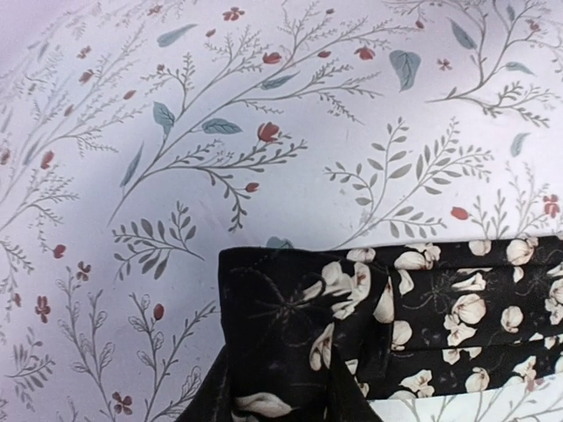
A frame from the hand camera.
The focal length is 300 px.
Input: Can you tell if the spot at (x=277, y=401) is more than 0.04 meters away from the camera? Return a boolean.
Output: true
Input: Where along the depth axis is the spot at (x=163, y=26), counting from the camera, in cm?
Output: 19.3 centimeters
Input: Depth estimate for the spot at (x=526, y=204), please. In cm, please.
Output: 11.8 centimeters
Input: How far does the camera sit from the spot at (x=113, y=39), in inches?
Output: 7.9 inches
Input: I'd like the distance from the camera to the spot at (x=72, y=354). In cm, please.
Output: 12.9 centimeters
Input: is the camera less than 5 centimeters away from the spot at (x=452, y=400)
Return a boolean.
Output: false
